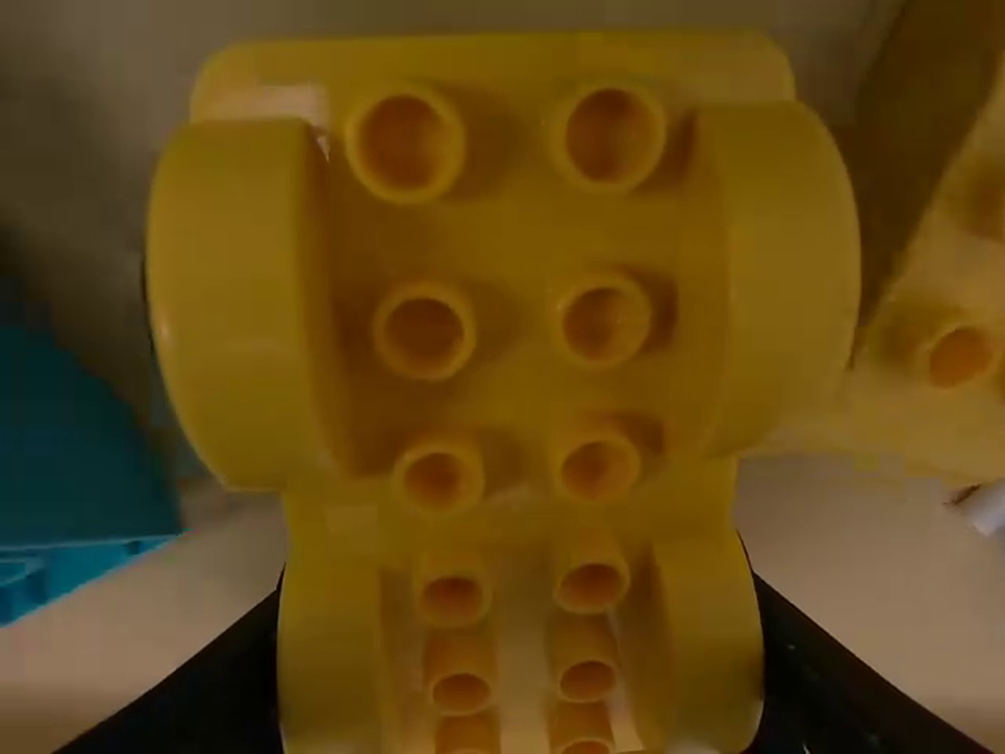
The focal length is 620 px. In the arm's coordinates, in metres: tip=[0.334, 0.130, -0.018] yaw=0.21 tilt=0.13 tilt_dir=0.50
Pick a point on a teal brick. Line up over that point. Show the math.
Teal brick: pixel (79, 454)
Where the gripper would land: (519, 605)
Gap right in the picture ≈ -0.052 m
Gap up in the picture ≈ 0.034 m
Picture right, in the arm's axes = (cos(yaw), sin(yaw)) = (cos(0.21), sin(0.21)) = (0.978, 0.208)
Picture up, in the arm's axes = (-sin(yaw), cos(yaw)) = (-0.208, 0.978)
Move = gap right * picture right + gap up * picture up = -0.052 * (0.978, 0.208) + 0.034 * (-0.208, 0.978) = (-0.058, 0.022) m
New position = tip + move = (0.334, 0.130) + (-0.058, 0.022) = (0.276, 0.152) m
Distance to move = sqrt((-0.058)^2 + 0.022^2) = 0.062 m
Already lined up (within 0.02 m)? 0.062 >= 0.02, so no
